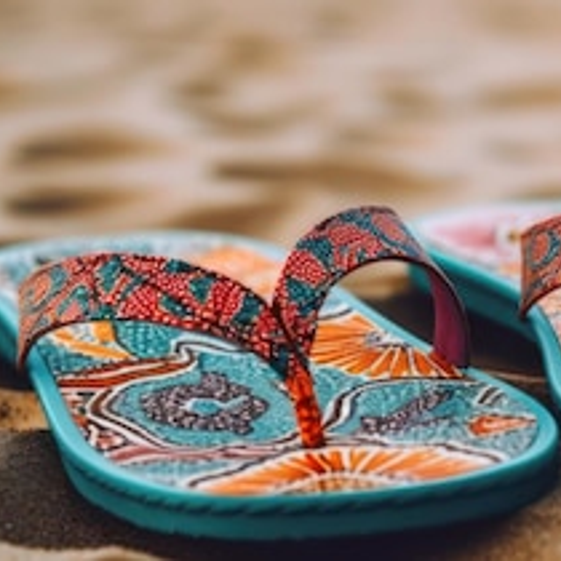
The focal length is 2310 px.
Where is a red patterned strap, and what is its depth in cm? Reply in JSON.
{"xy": [244, 305], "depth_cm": 49.8}
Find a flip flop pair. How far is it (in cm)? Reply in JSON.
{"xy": [450, 439], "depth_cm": 49.1}
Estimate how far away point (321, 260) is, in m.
0.510
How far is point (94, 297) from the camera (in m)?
0.505
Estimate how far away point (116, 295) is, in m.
0.504
